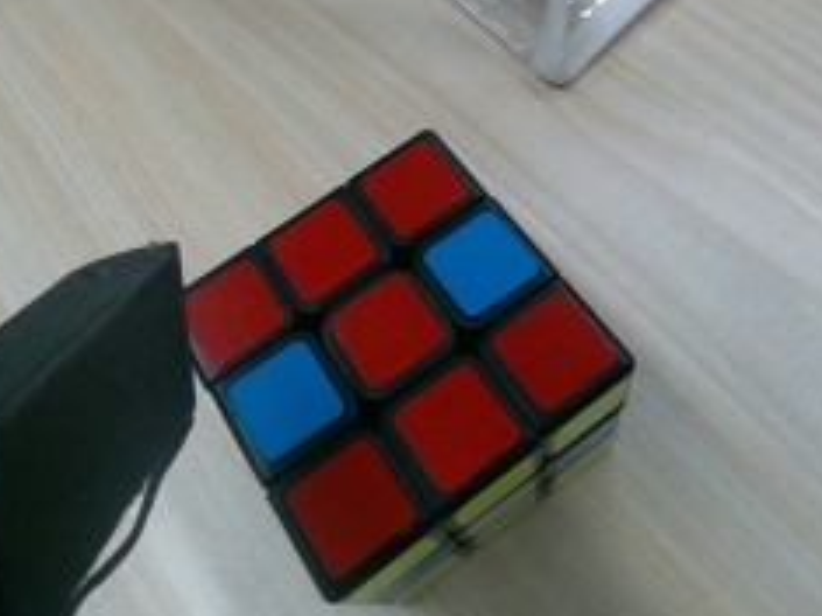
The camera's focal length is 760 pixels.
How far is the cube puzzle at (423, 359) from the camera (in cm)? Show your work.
Physical size ≈ 5.4 cm
Edge pixels: (257, 469), (555, 273)
Size in the image = √((555 - 257)² + (469 - 273)²) = 357 px
Distance = focal length × physical size / size in the image = 760 × 5.4 / 357 = 11.5 cm
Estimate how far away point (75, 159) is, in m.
0.216
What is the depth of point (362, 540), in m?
0.106
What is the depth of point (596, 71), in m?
0.209
